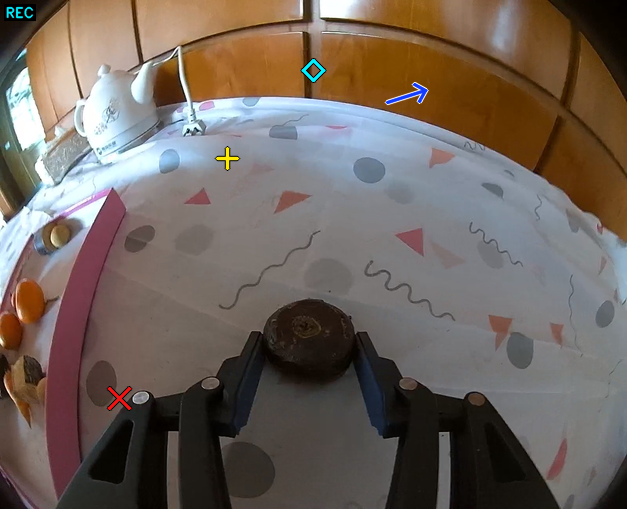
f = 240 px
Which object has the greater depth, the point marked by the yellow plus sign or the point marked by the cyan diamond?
point marked by the cyan diamond
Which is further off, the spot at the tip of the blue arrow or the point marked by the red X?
spot at the tip of the blue arrow
